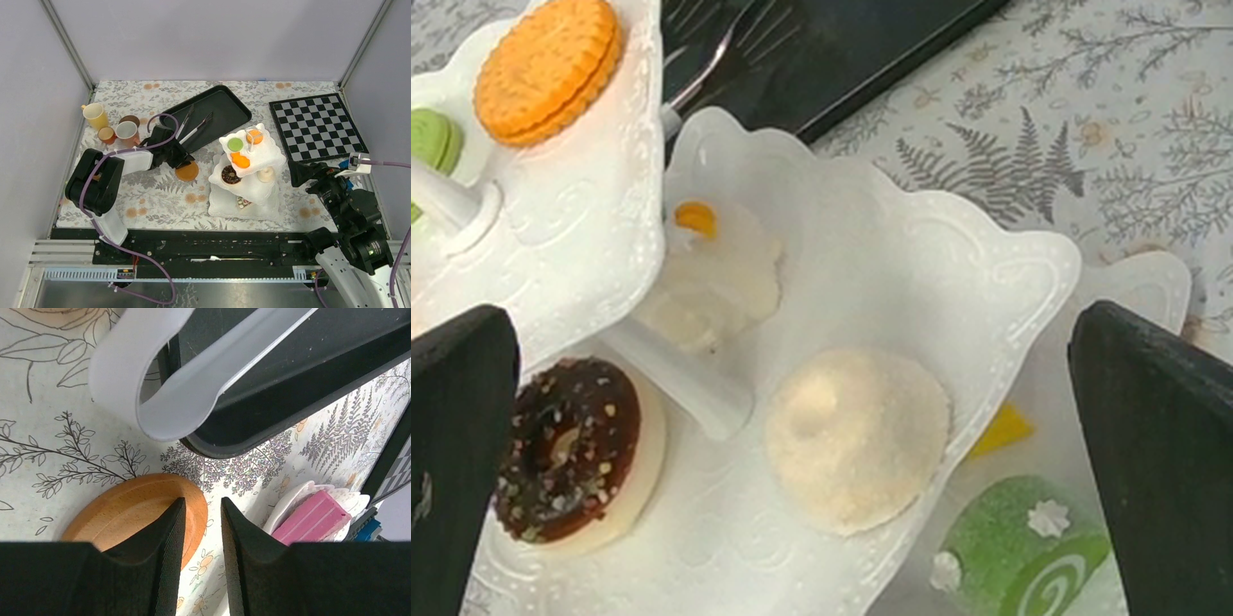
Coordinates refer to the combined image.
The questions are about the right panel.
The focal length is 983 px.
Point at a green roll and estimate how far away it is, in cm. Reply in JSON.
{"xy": [1016, 555], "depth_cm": 34.3}
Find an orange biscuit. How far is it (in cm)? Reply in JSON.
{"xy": [548, 66], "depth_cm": 26.3}
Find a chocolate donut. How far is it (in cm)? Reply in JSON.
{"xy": [575, 447], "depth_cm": 34.2}
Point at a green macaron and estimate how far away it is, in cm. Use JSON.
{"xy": [426, 135], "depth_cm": 29.0}
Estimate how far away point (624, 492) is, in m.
0.324
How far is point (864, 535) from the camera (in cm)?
28.3
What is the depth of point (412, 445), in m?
0.109
